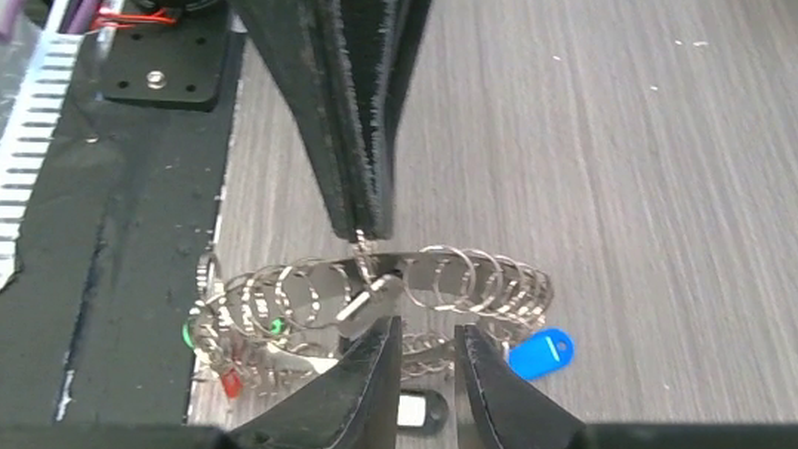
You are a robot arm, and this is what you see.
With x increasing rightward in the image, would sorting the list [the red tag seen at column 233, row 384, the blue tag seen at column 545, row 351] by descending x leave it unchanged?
no

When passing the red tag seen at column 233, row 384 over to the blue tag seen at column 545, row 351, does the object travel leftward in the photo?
no

